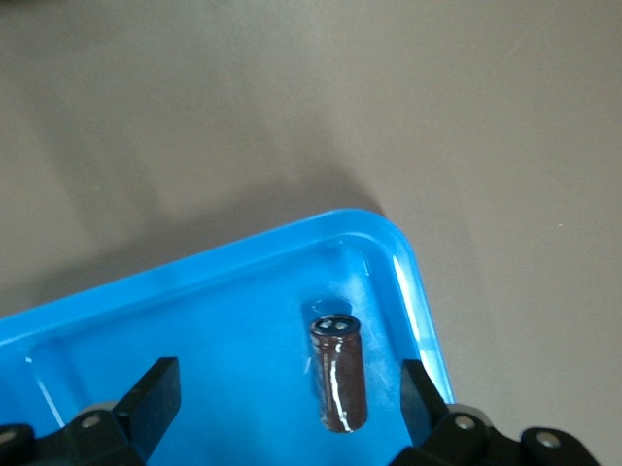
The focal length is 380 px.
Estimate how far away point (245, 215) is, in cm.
22.0
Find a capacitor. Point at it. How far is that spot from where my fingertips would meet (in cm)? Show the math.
Where the fingertips would meet: at (290, 379), depth ≈ 16.4 cm
Capacitor: at (338, 371), depth ≈ 21.0 cm
Forward = object depth − fingertip depth = 21.0 − 16.4 = 4.6 cm
Right of the fingertips ≈ 2.4 cm
Down from the fingertips ≈ 1.3 cm
Straight-line distance = √(forward² + right² + down²) = √(4.6² + 2.4² + 1.3²) = 5.3 cm
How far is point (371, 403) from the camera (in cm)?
24.4
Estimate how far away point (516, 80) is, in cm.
21.0
